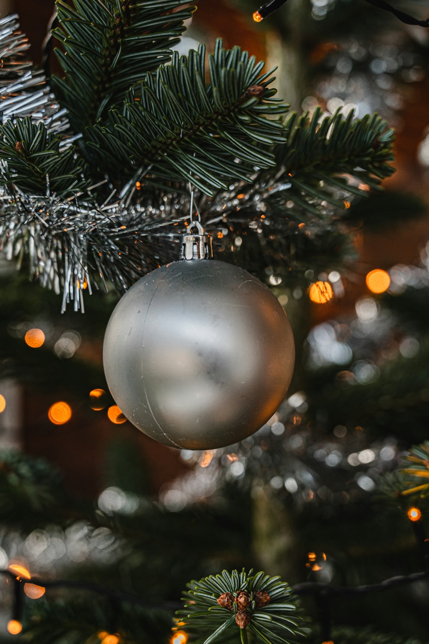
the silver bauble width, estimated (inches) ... 2.8
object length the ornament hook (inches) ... 1.3
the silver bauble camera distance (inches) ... 9.8
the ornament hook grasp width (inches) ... 0.5
